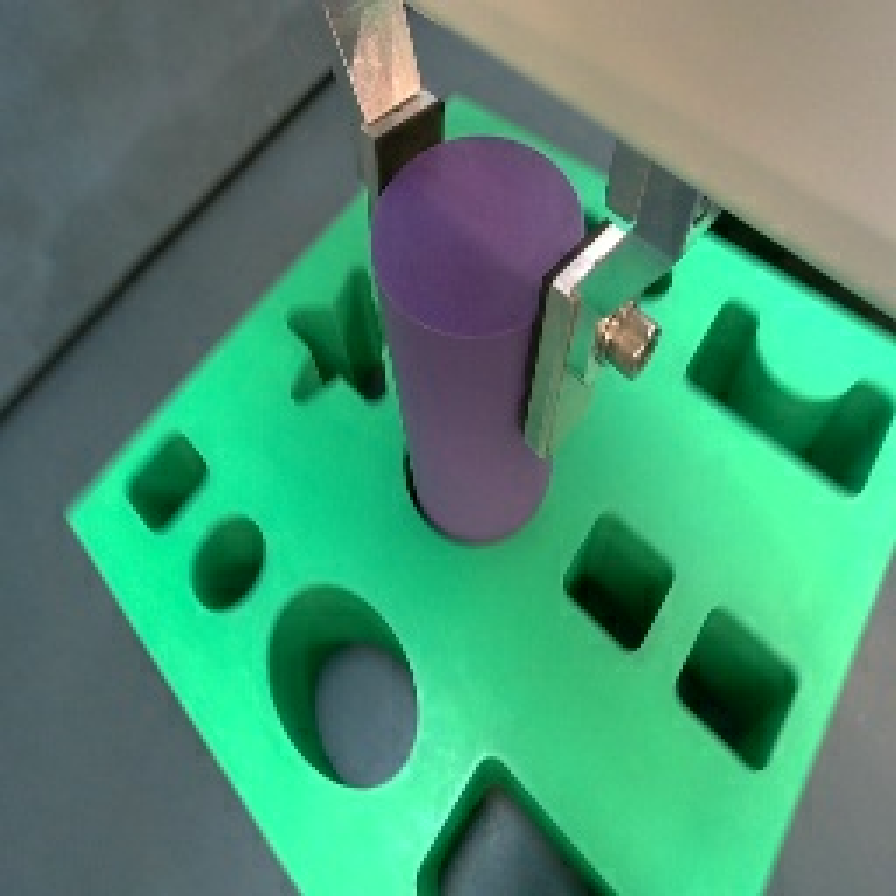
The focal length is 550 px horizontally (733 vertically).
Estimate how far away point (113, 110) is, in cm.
31.0
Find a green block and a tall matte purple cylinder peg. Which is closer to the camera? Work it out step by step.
Green block: at (656, 666), depth ≈ 16.0 cm
Tall matte purple cylinder peg: at (467, 236), depth ≈ 12.4 cm
Compare the depths: 12.4 < 16.0
Closer to the camera: tall matte purple cylinder peg
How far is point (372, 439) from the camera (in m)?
0.20
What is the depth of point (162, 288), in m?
0.32
